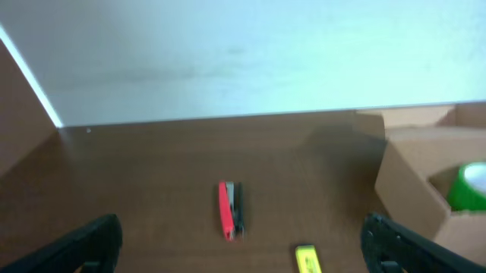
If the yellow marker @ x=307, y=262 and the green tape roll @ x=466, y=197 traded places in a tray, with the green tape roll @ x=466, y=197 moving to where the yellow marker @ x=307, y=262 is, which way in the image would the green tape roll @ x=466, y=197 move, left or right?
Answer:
left
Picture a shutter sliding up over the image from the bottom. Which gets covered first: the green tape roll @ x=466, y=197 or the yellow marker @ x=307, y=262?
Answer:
the yellow marker
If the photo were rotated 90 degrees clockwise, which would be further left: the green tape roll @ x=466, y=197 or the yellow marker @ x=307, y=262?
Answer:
the yellow marker
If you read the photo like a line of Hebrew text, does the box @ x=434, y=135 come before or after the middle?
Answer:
before
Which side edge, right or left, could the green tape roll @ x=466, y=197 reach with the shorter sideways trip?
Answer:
right
